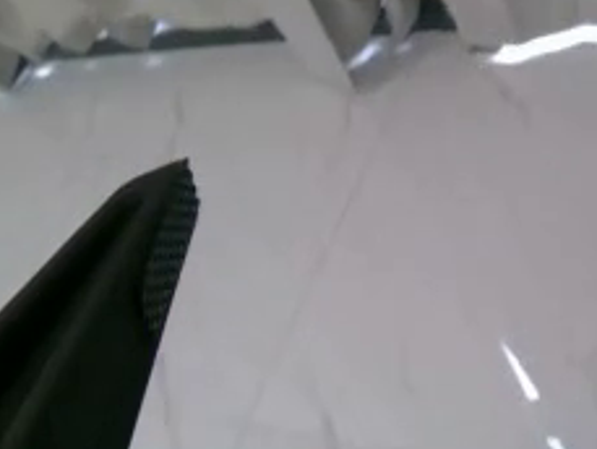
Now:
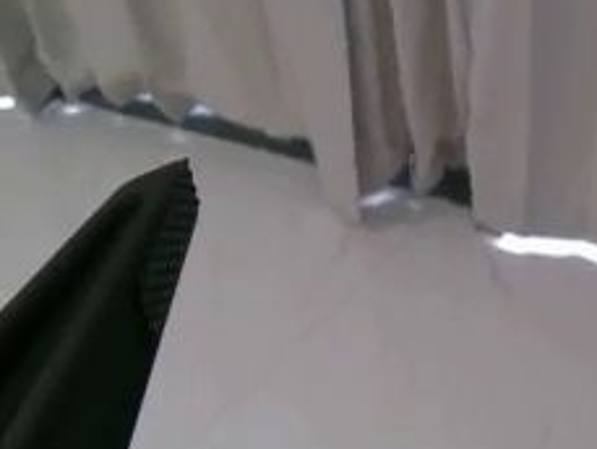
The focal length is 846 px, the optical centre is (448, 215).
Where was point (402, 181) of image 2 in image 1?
[382, 28]
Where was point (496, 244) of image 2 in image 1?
[496, 59]
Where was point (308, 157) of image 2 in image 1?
[279, 38]
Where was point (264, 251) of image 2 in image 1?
[274, 151]
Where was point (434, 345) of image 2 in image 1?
[466, 189]
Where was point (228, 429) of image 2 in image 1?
[301, 340]
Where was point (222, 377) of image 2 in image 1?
[279, 291]
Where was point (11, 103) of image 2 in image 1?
out of view
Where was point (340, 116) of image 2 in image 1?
out of view
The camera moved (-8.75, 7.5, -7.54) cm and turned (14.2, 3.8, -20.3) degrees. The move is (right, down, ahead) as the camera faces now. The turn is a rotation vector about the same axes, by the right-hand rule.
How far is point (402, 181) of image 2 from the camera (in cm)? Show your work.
In image 1: (382, 28)
Lens distortion: small
With the camera's turn undone = (382, 28) rotated by (-14.2, -3.8, 20.3) degrees = (360, 215)
Shift in x = 360 - 402 = -42 px
Pixels from centre = 360 - 448 = -88 px
Depth = (focal length * move right - pixels from centre * move ahead) / shift = (846 * (-8.75) - (-88) * (-7.54)) / (-42) = (-7402.5 - 663.52) / (-42) = -8066.02 / (-42) = 192.0 cm
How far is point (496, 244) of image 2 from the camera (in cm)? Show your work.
In image 1: (496, 59)
Lens distortion: small
With the camera's turn undone = (496, 59) rotated by (-14.2, -3.8, 20.3) degrees = (454, 282)
Shift in x = 454 - 496 = -42 px
Pixels from centre = 454 - 448 = 6 px
Depth = (focal length * move right - pixels from centre * move ahead) / shift = (846 * (-8.75) - 6 * (-7.54)) / (-42) = (-7402.5 - (-45.24)) / (-42) = -7357.26 / (-42) = 175.2 cm
